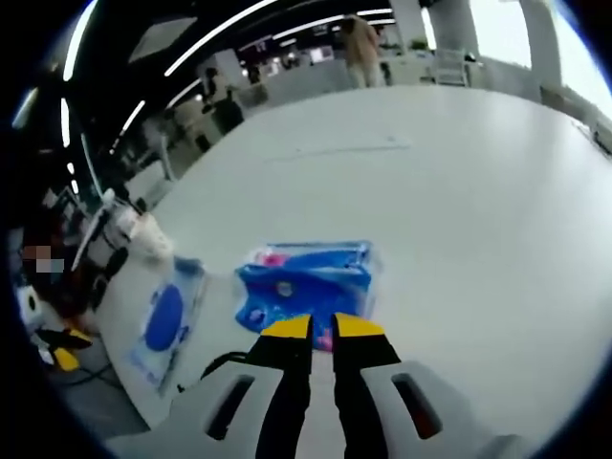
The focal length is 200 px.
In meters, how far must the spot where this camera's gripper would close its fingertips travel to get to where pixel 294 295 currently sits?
0.065

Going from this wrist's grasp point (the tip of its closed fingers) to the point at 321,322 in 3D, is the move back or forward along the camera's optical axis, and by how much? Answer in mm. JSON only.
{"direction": "forward", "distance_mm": 34}

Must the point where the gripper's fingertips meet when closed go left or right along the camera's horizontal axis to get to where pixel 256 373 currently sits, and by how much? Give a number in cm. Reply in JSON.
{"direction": "left", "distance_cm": 3.2}

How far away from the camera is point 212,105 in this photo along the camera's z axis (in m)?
2.783

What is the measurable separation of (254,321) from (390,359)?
152mm

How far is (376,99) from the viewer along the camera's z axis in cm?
56.6

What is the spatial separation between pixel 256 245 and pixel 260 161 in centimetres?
26.4

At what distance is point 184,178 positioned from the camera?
0.620 metres

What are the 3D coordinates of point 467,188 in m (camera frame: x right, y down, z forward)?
(0.210, -0.050, 0.218)

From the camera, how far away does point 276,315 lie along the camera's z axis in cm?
17.9

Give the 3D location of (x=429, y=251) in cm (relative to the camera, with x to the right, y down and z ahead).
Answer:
(11.9, 2.7, 18.4)

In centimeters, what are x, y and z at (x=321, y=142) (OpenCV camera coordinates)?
(1.8, -18.1, 42.1)

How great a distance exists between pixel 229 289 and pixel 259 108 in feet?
8.636

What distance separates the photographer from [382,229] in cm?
22.3

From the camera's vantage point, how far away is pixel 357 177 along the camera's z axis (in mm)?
300

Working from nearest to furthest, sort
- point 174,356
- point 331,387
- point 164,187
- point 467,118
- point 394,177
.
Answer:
point 331,387, point 174,356, point 394,177, point 467,118, point 164,187

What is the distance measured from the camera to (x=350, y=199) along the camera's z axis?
27.2 cm

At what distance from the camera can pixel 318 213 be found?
0.888ft

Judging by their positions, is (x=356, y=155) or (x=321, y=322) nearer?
(x=321, y=322)

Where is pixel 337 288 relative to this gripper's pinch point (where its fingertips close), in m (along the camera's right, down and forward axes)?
(0.009, -0.001, 0.043)

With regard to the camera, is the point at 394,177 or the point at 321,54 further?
the point at 321,54

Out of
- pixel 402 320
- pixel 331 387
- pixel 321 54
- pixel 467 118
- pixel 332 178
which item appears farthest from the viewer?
pixel 321 54

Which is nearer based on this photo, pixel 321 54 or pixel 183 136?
pixel 321 54

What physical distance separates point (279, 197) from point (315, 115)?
0.417 metres

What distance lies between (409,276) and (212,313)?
22.5 centimetres

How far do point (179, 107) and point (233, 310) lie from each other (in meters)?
4.725

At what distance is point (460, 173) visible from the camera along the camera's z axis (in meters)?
0.240
